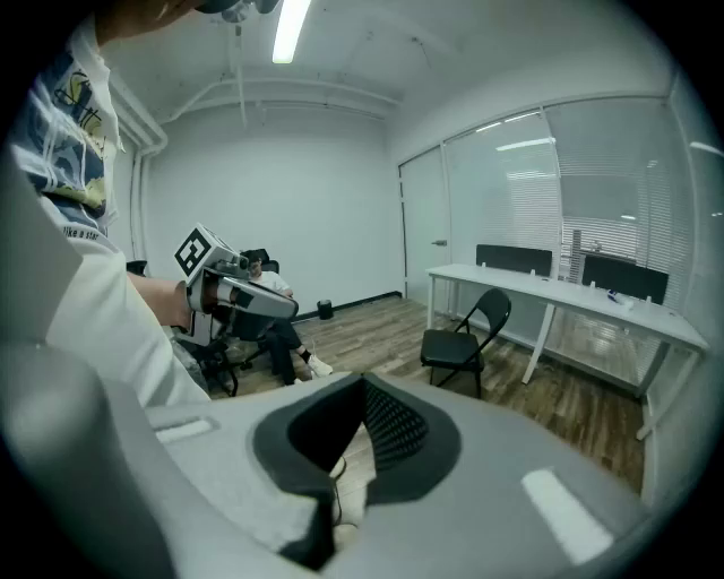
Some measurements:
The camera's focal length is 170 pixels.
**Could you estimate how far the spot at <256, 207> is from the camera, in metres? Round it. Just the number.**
1.94

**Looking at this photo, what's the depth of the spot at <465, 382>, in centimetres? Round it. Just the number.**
115

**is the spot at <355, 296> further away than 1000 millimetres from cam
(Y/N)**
Y

